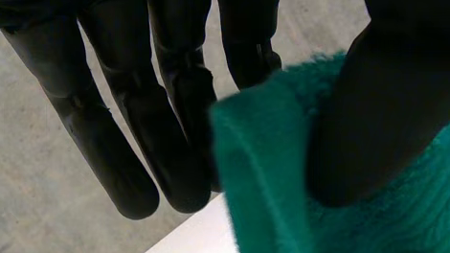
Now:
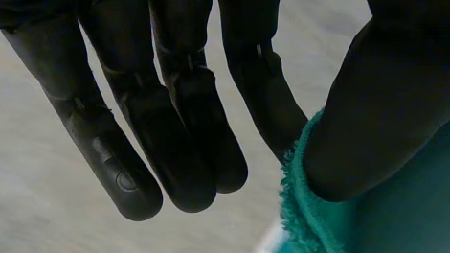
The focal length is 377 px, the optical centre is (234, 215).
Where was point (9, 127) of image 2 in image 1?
out of view
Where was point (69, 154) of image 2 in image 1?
[24, 72]
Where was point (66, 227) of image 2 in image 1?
[1, 142]
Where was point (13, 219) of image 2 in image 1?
out of view
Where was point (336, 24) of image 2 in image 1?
[315, 36]
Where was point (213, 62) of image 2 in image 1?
hidden
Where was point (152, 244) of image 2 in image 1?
[82, 184]
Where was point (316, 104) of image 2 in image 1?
hidden
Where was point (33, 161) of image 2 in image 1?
out of view
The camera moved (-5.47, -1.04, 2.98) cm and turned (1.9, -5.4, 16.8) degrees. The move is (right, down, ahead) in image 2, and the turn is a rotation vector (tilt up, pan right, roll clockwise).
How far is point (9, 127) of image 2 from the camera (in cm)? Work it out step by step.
Match in image 1: out of view, so can't triangulate
Estimated depth ≈ 48.7 cm
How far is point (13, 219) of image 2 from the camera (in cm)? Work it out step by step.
Match in image 1: out of view, so can't triangulate
Estimated depth ≈ 50.2 cm
